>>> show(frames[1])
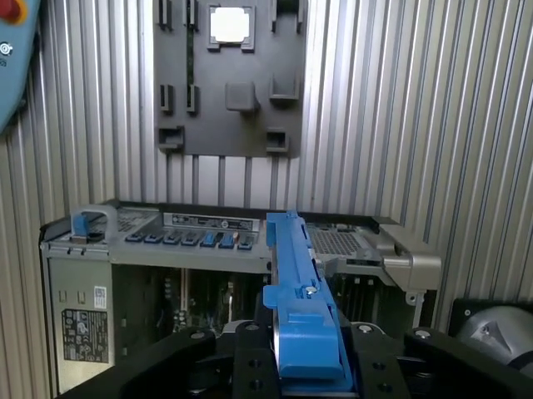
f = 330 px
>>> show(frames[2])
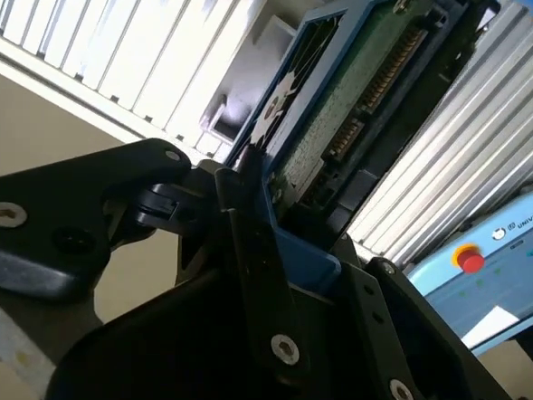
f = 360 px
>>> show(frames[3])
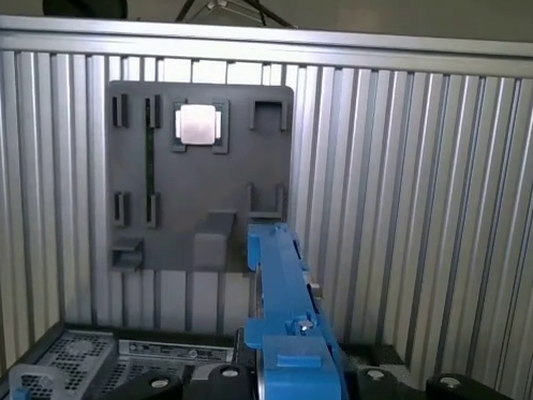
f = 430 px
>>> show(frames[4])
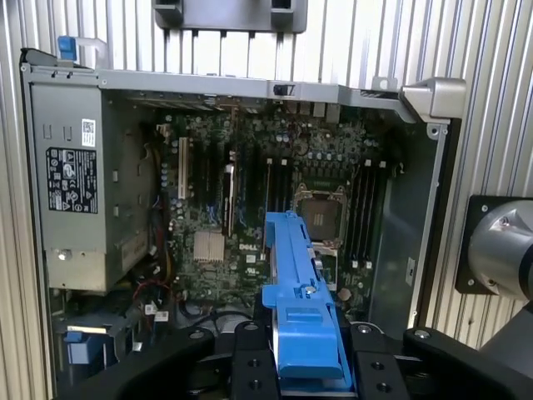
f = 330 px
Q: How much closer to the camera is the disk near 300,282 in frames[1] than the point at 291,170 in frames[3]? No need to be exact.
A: 352 mm
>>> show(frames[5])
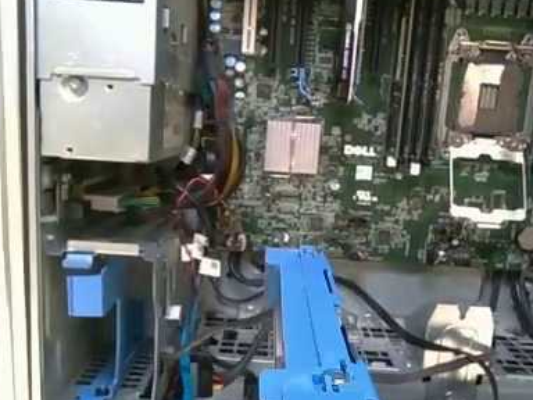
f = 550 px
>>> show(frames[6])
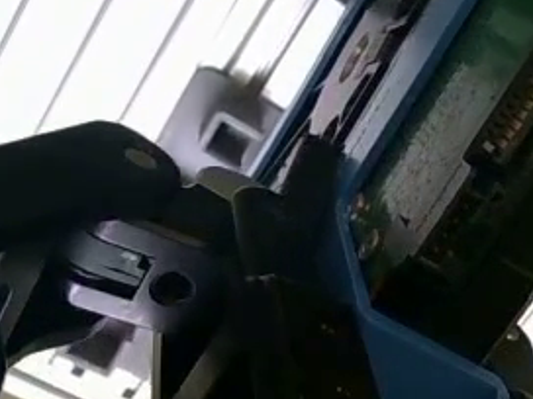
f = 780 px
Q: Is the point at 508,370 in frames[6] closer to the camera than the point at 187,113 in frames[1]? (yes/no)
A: yes
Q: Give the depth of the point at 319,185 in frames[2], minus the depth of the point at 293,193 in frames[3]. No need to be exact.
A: -381 mm
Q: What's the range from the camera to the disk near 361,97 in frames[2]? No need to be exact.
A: 111 mm
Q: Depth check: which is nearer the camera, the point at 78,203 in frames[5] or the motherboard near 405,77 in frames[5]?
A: the point at 78,203 in frames[5]
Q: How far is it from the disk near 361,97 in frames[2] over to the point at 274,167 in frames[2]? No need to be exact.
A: 46 mm
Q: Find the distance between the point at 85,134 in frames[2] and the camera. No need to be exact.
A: 411 mm
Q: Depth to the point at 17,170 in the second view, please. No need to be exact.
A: 436 mm
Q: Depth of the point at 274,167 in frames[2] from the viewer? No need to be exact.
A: 144 mm
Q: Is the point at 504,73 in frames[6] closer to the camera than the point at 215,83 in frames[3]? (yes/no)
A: yes
